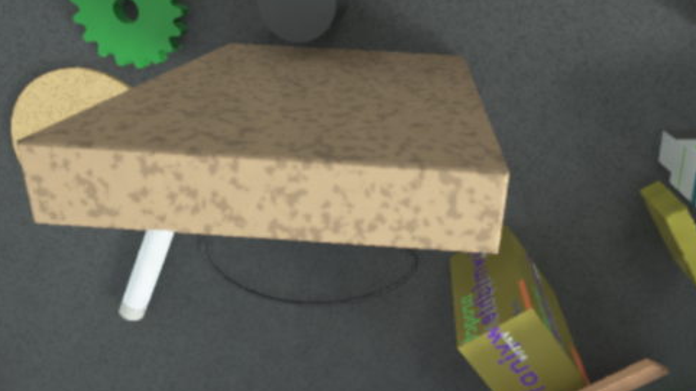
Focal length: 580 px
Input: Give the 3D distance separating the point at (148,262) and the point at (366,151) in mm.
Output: About 257 mm
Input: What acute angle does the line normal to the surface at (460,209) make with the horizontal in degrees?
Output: About 90 degrees
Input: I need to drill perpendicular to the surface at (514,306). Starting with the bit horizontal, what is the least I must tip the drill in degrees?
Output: About 0 degrees
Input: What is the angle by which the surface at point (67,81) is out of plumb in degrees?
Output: About 90 degrees
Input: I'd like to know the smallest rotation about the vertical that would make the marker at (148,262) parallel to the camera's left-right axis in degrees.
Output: About 65 degrees
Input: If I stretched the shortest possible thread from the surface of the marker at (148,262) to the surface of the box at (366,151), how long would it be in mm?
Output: About 66 mm
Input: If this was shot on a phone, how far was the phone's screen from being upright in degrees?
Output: About 67 degrees
